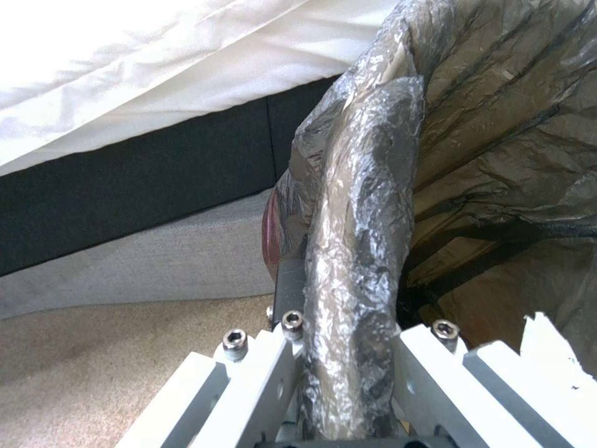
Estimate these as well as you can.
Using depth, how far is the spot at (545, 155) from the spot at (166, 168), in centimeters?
About 42.4 cm.
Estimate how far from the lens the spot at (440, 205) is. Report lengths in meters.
0.237 m.
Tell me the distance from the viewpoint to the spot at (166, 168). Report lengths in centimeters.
About 43.1 cm from the camera.
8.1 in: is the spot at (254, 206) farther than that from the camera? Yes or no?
Yes
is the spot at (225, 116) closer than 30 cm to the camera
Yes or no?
No
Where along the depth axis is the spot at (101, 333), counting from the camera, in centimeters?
The camera is 55.6 cm from the spot at (101, 333).
